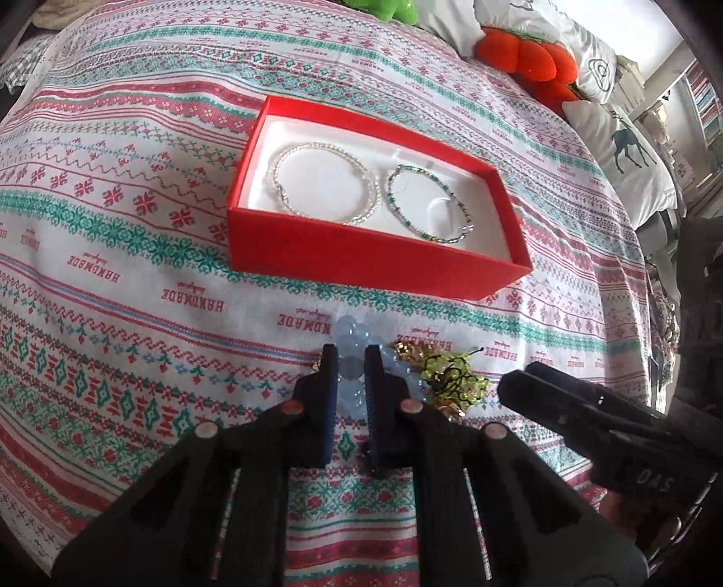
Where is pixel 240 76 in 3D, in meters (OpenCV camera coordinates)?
(-0.096, -0.184, 0.181)

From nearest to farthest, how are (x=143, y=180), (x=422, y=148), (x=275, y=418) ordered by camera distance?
(x=275, y=418) < (x=143, y=180) < (x=422, y=148)

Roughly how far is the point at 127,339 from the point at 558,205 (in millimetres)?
495

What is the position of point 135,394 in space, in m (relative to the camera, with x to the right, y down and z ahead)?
(-0.106, 0.054, 0.099)

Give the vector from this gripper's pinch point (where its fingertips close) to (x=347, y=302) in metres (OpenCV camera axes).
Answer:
(-0.001, -0.025, 0.026)

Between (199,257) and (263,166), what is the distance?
0.060 meters

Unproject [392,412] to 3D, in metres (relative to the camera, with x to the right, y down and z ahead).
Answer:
(0.012, 0.038, 0.075)

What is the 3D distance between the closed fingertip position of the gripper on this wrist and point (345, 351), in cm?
1.6

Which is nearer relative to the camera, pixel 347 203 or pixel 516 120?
pixel 347 203

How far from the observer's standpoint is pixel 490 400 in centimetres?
17.1

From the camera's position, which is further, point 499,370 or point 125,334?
point 499,370

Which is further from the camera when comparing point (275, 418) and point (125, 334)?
point (125, 334)

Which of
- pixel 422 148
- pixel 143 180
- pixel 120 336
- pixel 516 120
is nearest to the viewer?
pixel 120 336

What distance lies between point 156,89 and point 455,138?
31.0 cm

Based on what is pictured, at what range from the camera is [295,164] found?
0.140 metres

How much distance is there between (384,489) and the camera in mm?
121

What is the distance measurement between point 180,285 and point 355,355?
102 mm

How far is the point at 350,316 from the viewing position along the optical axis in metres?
0.156

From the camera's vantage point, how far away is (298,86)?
0.200 m

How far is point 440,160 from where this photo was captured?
179 millimetres

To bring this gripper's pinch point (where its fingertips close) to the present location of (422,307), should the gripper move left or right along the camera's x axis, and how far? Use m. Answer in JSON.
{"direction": "right", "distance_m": 0.046}

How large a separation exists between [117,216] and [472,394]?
0.822 ft

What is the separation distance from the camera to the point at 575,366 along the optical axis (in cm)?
21.4

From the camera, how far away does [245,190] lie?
117mm

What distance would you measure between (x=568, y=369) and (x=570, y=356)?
0.62 inches

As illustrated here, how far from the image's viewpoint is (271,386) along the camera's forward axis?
5.14 inches

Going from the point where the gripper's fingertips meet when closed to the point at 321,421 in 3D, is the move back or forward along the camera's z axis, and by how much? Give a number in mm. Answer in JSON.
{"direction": "back", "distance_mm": 57}
